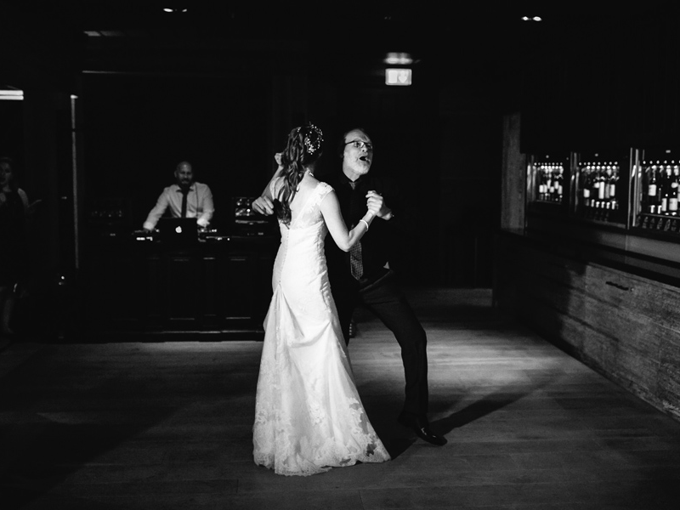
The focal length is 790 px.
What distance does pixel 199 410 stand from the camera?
485 cm

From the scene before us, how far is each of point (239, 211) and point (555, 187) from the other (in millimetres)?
3315

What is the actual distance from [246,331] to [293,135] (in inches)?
144

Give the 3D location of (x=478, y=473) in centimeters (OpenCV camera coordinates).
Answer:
(66, 105, 381)

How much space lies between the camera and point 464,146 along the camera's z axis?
11.4 m

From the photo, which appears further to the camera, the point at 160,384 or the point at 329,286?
the point at 160,384

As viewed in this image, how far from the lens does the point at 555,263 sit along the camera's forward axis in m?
6.83

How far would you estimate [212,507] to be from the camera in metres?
3.38

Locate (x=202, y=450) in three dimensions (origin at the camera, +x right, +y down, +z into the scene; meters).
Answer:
(-0.72, 1.02, 4.10)

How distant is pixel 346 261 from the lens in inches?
162

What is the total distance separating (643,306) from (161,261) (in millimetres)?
4011

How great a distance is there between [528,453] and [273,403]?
4.51 feet

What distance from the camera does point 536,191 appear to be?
8.57m

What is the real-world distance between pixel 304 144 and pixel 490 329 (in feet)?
14.3

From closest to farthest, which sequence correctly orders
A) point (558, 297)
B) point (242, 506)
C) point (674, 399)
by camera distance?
point (242, 506) < point (674, 399) < point (558, 297)

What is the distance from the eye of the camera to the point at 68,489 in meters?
3.55

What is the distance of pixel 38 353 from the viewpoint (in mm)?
6426

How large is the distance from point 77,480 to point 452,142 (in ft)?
28.4

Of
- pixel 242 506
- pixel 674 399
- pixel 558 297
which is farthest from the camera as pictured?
pixel 558 297

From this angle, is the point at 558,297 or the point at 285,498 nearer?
the point at 285,498

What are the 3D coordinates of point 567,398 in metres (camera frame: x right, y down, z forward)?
(1.49, 0.94, 5.18)

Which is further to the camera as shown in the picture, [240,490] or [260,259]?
[260,259]

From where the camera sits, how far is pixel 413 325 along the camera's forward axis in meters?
4.10
